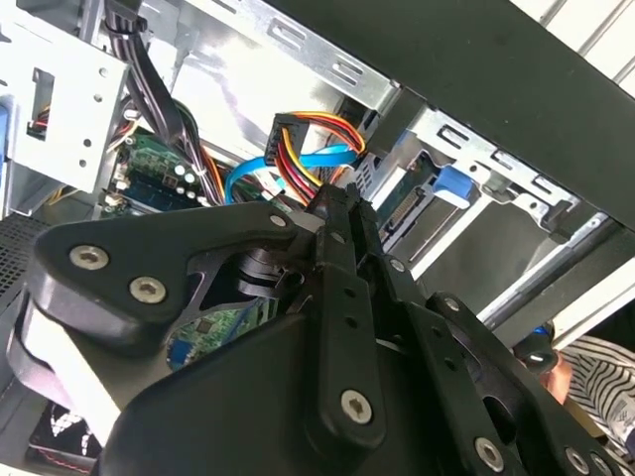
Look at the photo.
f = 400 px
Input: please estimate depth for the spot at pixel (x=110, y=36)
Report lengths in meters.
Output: 0.156 meters
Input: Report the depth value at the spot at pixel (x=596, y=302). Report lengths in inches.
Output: 17.0 inches
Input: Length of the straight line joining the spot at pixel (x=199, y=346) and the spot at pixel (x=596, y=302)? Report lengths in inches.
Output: 17.7 inches
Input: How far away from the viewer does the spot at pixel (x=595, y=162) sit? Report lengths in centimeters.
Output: 14.4 centimeters
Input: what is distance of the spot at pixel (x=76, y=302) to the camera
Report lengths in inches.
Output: 2.5 inches
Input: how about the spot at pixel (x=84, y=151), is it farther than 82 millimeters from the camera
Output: yes
